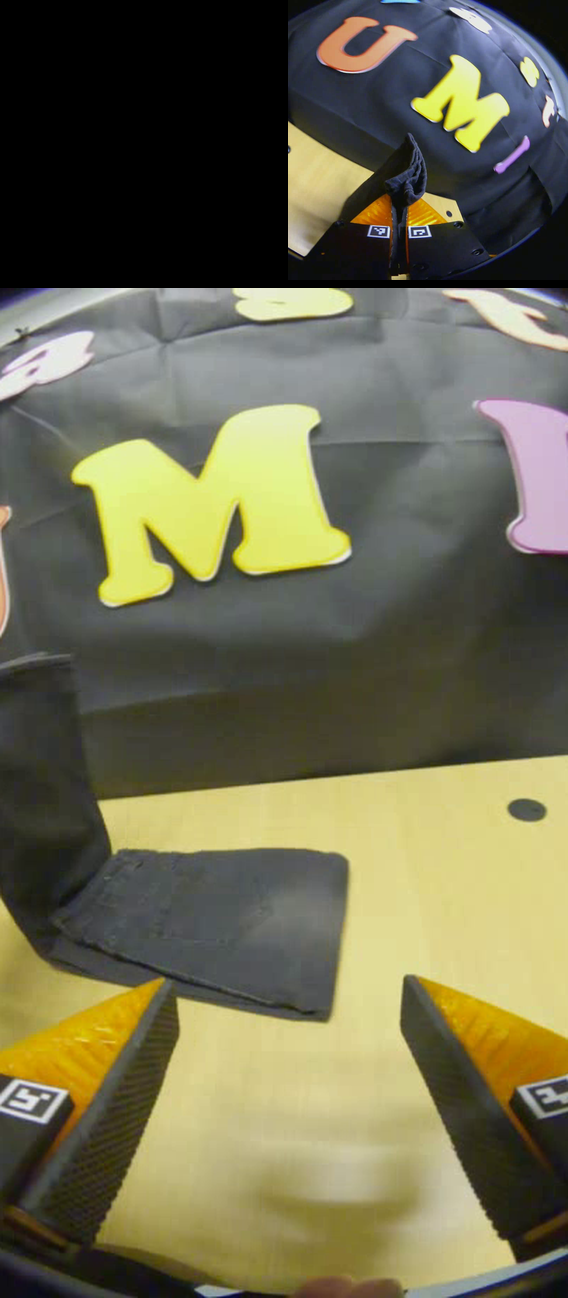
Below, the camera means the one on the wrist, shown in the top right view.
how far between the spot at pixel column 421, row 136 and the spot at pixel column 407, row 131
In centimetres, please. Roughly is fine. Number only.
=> 5
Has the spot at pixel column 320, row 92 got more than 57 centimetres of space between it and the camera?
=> no
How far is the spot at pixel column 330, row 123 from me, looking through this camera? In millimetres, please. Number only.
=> 338
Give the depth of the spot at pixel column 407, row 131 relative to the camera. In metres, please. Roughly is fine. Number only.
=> 0.42
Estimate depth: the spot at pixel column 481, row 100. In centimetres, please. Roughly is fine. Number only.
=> 42
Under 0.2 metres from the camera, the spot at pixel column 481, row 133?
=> no
